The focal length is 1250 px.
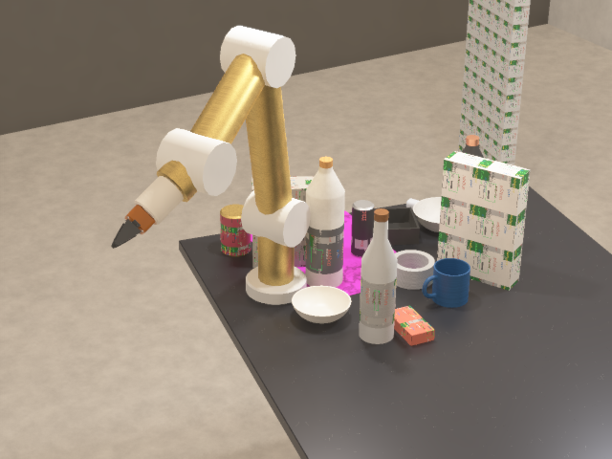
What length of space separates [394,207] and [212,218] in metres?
2.095

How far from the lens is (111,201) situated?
530.8cm

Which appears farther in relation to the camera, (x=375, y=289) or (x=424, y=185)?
(x=424, y=185)

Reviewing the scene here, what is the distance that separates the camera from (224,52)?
2550mm

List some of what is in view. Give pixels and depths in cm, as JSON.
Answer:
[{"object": "bottle", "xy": [325, 228], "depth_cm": 282.1}]

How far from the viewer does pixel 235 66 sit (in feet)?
8.218

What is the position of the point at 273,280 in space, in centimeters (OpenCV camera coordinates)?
(-7.3, 11.6, 283.0)

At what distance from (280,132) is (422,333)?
1.730 ft

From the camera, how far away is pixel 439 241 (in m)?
2.950

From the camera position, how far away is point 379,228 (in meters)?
2.588

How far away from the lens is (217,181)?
2393 mm

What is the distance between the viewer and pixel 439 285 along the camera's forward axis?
2.817 metres

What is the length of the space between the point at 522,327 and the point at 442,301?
0.629 ft

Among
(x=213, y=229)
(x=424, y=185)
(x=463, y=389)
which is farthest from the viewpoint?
(x=424, y=185)

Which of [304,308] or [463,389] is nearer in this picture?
[463,389]

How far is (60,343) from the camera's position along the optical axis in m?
4.328

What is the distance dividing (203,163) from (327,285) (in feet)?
2.129

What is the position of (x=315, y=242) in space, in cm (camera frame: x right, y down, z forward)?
(2.1, 2.9, 284.5)
